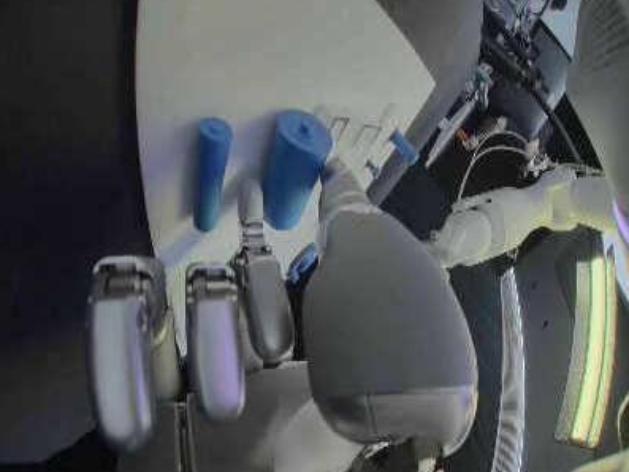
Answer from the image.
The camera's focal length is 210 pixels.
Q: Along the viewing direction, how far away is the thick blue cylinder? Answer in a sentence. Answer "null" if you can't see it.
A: The thick blue cylinder sits about 115 millimeters away.
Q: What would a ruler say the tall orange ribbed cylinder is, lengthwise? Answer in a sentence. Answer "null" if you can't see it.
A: null
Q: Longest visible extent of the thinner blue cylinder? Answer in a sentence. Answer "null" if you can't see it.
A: I'd say 49 millimeters.
